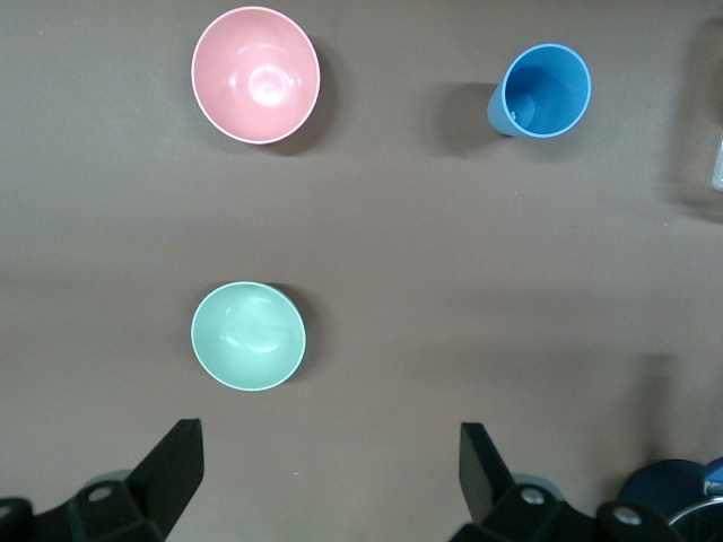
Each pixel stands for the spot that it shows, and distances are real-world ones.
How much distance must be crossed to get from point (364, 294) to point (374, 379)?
0.116 meters

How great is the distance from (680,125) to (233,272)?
56.5 centimetres

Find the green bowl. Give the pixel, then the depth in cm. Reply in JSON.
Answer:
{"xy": [249, 335], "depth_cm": 55.7}

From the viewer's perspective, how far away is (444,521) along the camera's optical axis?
609 mm

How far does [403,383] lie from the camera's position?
57.3 centimetres

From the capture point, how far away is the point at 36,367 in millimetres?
579

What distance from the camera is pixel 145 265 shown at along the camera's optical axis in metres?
0.551

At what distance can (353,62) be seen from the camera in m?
0.501

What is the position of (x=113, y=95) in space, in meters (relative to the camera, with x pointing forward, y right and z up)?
(0.513, -0.297, 0.210)

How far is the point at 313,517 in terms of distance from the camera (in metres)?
0.613

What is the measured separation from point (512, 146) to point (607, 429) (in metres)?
0.395

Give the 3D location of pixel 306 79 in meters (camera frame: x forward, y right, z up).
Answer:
(0.483, -0.064, 0.214)

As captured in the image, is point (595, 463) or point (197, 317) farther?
point (595, 463)

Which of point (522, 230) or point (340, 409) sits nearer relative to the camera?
point (522, 230)

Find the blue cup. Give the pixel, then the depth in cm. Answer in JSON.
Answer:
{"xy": [542, 90], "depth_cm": 47.7}

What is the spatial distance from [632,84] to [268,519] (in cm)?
73.2

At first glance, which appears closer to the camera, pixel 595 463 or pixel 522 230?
pixel 522 230

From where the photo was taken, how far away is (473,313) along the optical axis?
21.78 inches

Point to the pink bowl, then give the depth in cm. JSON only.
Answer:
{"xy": [255, 75], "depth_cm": 49.7}

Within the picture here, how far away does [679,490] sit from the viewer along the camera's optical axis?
52.4 centimetres
